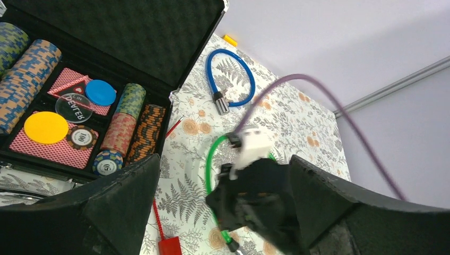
Ignoring sideways offset, the case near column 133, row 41 is ahead of the fingertips along the approach axis by 12.1 in.
Measured sideways from the fingers, the position of the case is 6.6 in to the left.
